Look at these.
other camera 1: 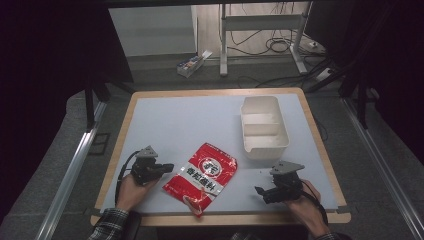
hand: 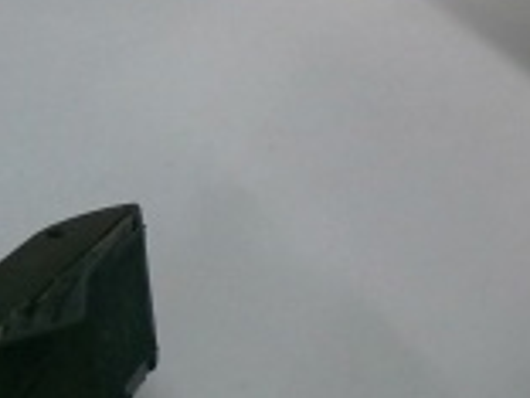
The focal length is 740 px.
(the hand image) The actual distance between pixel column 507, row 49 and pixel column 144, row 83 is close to 7 centimetres.
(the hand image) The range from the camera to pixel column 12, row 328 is 7 centimetres.
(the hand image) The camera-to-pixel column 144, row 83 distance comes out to 16 centimetres.
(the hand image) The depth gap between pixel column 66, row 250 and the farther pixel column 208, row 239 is 5 centimetres.
